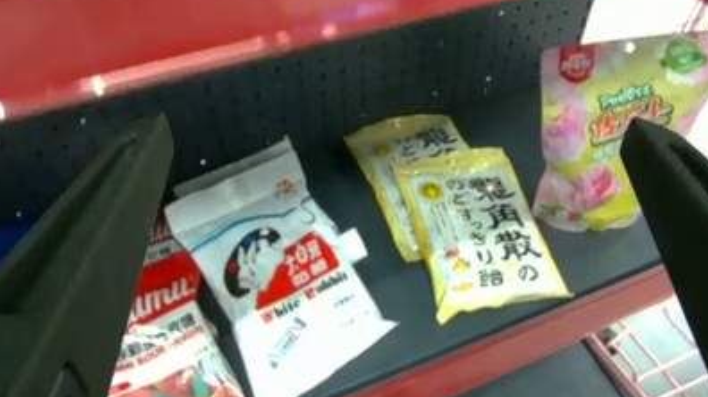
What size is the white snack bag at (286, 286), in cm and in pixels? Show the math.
Actual size ≈ 21.1 cm
Opposite edges: (231, 177), (330, 374)
Size in the image = √((330 - 231)² + (374 - 177)²) = 220 px
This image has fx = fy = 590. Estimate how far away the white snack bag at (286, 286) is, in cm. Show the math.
Depth = focal length · actual size / size in the image = 590 · 21.1 / 220 = 56.6 cm
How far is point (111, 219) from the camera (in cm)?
9.7
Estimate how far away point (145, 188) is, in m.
0.115
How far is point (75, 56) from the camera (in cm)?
18.8
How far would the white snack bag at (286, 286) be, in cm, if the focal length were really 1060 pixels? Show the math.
Depth = focal length · actual size / size in the image = 1060 · 21.1 / 220 = 101.7 cm
